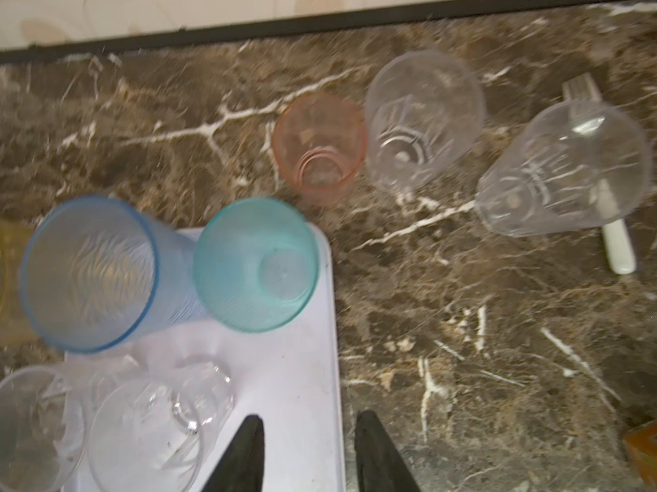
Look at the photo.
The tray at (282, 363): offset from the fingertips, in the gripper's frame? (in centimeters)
2.4 to the left, 12.9 down, 15.5 forward
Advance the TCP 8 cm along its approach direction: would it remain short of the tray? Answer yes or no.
yes
